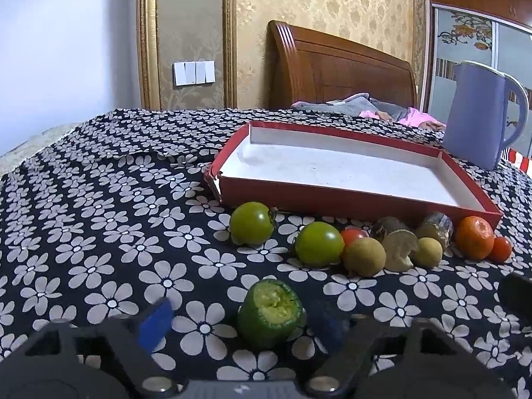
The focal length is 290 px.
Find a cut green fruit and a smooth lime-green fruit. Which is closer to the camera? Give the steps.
Cut green fruit: at (270, 313), depth ~ 13.5 cm
Smooth lime-green fruit: at (319, 243), depth ~ 19.1 cm
Comparison: 13.5 < 19.1
Closer to the camera: cut green fruit
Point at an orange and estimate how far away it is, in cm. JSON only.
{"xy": [474, 236], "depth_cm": 19.9}
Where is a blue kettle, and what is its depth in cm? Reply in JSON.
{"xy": [474, 133], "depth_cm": 42.9}
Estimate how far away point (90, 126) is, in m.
0.594
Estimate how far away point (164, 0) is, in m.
0.727
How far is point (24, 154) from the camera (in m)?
0.481
